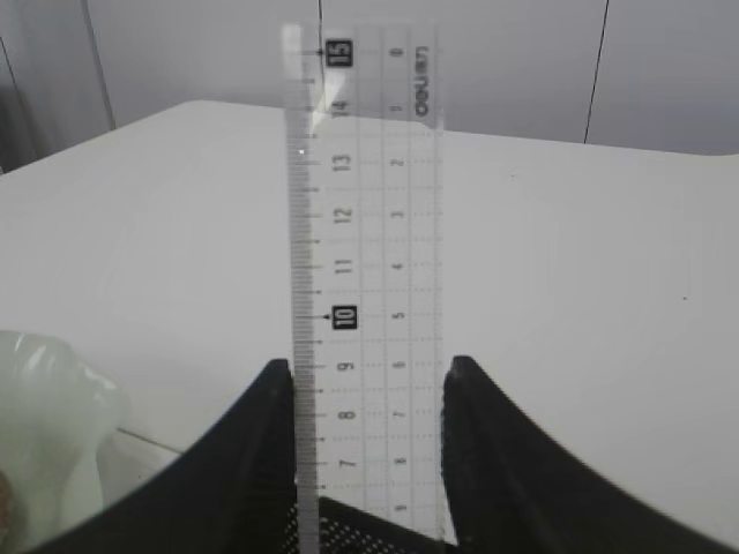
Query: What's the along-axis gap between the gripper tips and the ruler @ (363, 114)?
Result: 1.0cm
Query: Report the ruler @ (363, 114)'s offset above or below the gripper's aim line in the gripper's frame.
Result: 5.3cm up
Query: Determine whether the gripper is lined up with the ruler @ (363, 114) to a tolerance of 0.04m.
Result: No
